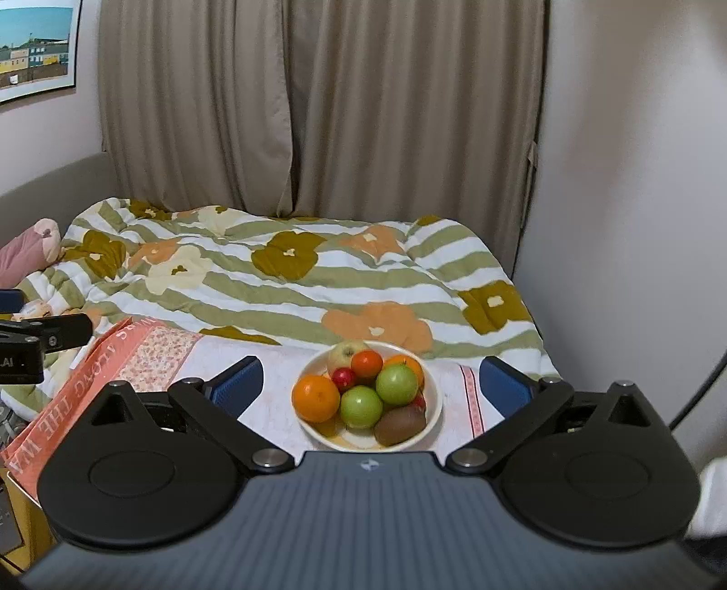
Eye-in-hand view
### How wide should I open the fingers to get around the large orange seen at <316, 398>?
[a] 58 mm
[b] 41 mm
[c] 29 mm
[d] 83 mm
a

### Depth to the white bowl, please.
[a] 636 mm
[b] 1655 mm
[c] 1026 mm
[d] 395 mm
d

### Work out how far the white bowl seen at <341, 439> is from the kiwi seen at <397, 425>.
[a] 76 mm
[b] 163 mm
a

